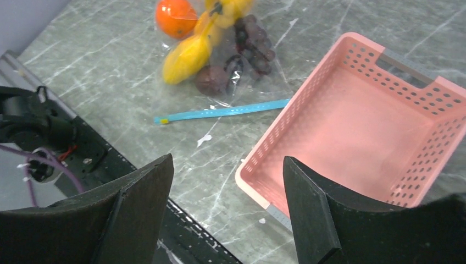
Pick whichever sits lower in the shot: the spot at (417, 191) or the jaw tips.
the spot at (417, 191)
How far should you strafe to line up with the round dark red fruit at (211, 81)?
4.1 centimetres left
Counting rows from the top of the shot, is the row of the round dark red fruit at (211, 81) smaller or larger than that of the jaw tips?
smaller
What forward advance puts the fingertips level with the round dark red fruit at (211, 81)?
25.8 centimetres
